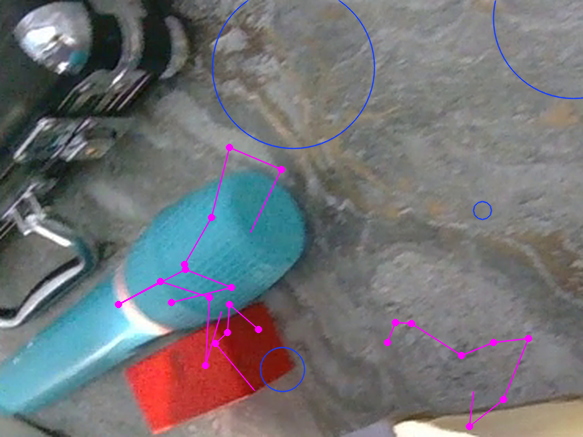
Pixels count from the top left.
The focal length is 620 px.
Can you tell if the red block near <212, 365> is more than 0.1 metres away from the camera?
yes

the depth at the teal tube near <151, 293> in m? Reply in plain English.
It's 0.218 metres away.

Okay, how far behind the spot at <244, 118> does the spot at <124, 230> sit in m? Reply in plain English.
Depth difference is 0.050 metres.

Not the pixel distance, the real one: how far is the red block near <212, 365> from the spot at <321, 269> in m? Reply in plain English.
It comes to 0.053 metres.

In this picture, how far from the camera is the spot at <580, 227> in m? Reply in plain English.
It's 0.172 metres away.

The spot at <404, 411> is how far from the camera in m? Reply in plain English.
Maybe 0.215 metres.

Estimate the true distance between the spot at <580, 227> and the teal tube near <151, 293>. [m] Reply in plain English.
Straight line: 0.142 metres.

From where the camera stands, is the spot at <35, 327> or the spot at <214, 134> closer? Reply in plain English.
Should be the spot at <214, 134>.

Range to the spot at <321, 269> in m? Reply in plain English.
About 0.227 metres from the camera.

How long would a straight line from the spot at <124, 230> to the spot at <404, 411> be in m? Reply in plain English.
~0.150 metres

